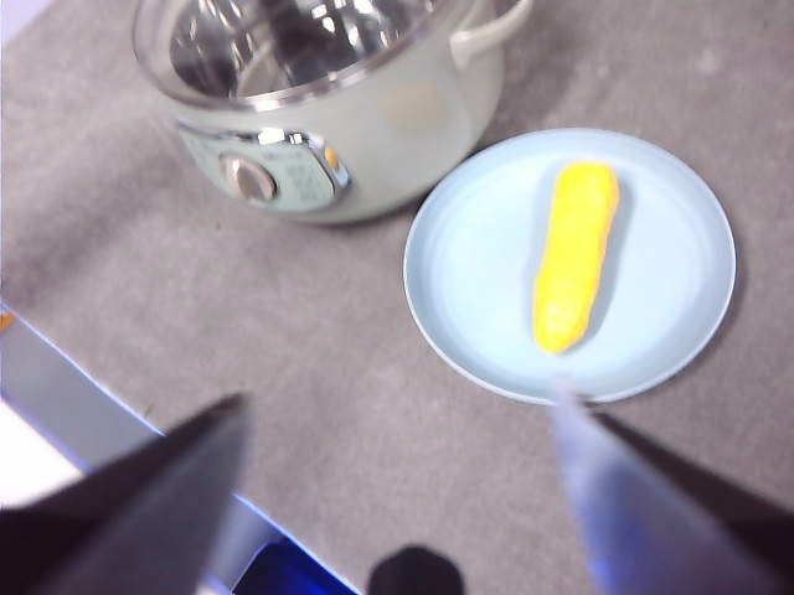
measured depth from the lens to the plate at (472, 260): 15.3in
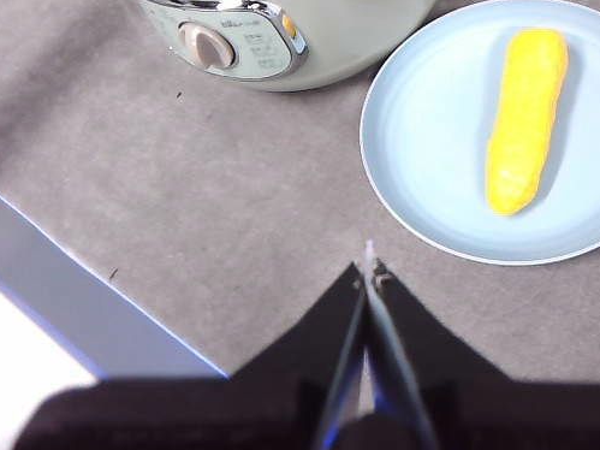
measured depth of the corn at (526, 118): 13.2in
